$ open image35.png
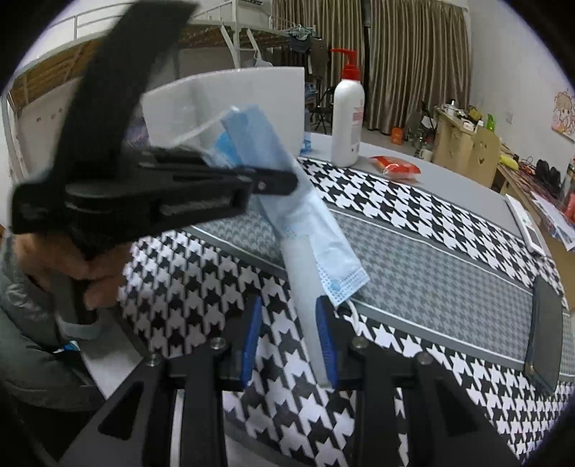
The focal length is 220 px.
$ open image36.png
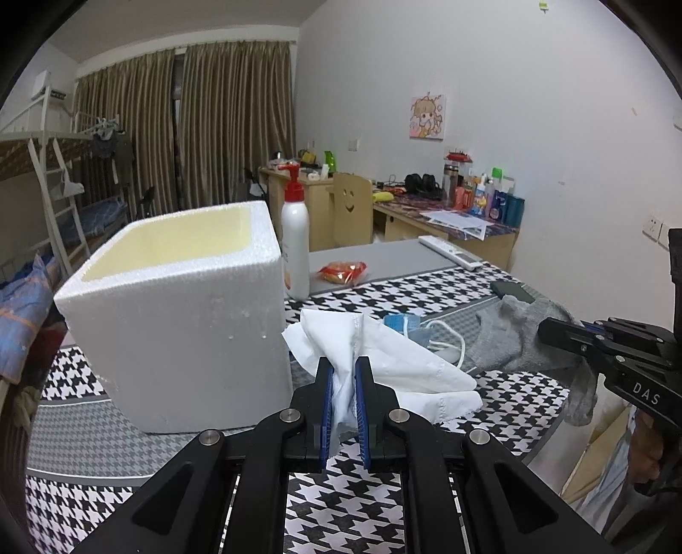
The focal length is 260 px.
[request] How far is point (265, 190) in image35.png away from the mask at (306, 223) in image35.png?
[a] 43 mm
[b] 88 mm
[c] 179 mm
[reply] a
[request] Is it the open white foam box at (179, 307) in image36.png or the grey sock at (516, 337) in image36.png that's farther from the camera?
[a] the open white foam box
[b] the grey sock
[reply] b
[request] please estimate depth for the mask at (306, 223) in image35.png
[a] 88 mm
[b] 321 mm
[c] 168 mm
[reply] c
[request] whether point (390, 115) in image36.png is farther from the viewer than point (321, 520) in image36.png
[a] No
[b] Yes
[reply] b
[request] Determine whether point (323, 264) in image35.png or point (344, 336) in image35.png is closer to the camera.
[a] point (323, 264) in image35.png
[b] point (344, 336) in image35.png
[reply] b
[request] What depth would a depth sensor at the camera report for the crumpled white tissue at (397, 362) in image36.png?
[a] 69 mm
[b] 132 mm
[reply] b
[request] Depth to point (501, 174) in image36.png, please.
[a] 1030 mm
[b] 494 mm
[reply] a
